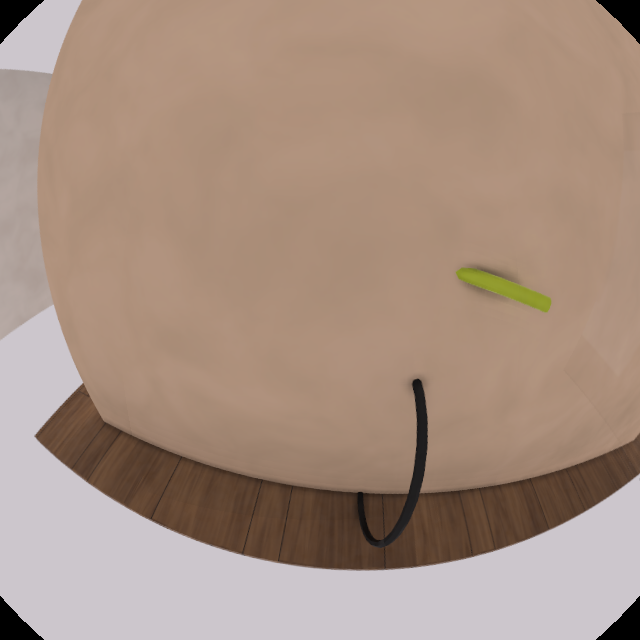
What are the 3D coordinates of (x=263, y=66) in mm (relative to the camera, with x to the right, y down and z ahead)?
(-110, -492, 310)

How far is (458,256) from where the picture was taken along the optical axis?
454 mm

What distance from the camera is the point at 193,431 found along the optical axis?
809mm

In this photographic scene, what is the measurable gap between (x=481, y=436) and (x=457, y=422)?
163mm

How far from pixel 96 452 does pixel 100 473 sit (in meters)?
0.13

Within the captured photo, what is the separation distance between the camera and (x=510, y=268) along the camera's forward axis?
44.7 centimetres

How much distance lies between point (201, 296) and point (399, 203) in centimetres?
47.1

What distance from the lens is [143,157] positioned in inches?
15.77

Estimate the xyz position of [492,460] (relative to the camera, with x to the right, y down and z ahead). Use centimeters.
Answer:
(71.3, 58.1, 77.0)

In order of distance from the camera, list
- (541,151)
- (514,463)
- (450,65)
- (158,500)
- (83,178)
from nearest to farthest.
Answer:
(450,65) < (541,151) < (83,178) < (158,500) < (514,463)

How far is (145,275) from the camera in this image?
0.54m

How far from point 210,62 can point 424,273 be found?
651 millimetres

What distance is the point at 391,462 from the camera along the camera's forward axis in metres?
0.78

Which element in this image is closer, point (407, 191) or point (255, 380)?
point (407, 191)

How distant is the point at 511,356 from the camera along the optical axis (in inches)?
21.47

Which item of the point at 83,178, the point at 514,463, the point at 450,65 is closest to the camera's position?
the point at 450,65

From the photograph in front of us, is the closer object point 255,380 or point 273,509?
point 255,380

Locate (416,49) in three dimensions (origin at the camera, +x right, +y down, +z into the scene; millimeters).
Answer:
(187, -524, 264)

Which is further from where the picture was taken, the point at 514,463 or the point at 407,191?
the point at 514,463

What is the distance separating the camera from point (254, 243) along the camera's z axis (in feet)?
1.59

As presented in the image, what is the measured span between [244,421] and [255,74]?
0.91 m

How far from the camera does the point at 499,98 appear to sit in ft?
0.92

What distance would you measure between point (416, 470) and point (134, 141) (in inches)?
38.89
